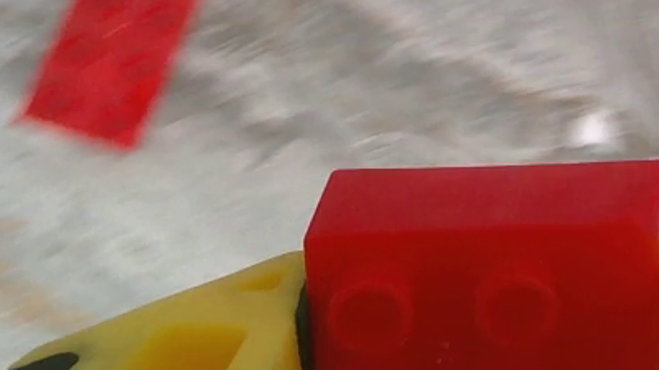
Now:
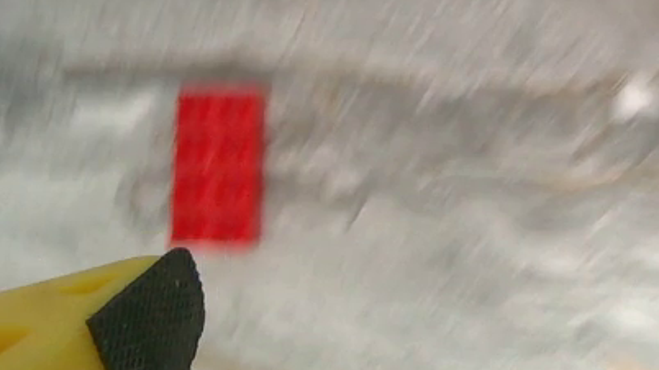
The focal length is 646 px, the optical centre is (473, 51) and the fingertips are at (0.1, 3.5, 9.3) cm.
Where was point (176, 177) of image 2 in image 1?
[63, 28]
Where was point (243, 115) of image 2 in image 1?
out of view
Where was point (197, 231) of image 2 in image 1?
[63, 108]
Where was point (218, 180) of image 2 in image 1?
[117, 53]
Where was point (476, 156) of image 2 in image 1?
[423, 133]
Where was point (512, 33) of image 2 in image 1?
[504, 18]
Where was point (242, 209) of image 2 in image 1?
[132, 99]
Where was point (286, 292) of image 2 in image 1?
[143, 220]
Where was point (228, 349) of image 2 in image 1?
[33, 272]
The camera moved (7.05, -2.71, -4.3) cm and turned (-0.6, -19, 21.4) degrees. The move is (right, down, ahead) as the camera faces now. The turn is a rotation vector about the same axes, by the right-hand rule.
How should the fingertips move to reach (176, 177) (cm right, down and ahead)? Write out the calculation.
Same point in image 1: (63, 28)
Lens distortion: small
Corrected for the turn = (63, 28) rotated by (0.6, 19, -21.4) degrees = (331, 120)
Shift in x = 331 − 176 = 155 px
Pixels from centre = 331 − 473 = -142 px
Depth = (focal length × move right − pixels from centre × move ahead) ÷ shift = (646 × 7.05 − (-142) × (-4.3)) ÷ 155 = (4554.3 − 610.6) ÷ 155 = 3943.7 ÷ 155 = 25.4 cm
Right of the camera = (x − centre x) × depth ÷ focal length = (176 − 473) × 25.4 ÷ 646 = -11.7 cm
Down from the camera = (y − centre y) × depth ÷ focal length = (177 − 51) × 25.4 ÷ 646 = 5.0 cm
Offset = (right, down, depth) − fingertips = (-11.7, 5.0, 25.4) − (0.1, 3.5, 9.3) = (-11.8, 1.5, 16.1) cm
Between the fingers? no
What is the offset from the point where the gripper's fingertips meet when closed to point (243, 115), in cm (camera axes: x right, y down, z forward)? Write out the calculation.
Same point in image 1: out of view, so can't triangulate
Depth ≈ 25.7 cm
Right of the camera = (x − centre x) × depth ÷ focal length = (243 − 473) × 25.7 ÷ 646 = -9.2 cm
Down from the camera = (y − centre y) × depth ÷ focal length = (115 − 51) × 25.7 ÷ 646 = 2.5 cm
Offset = (right, down, depth) − fingertips = (-9.2, 2.5, 25.7) − (0.1, 3.5, 9.3) = (-9.3, -1.0, 16.4) cm
Between the fingers? no
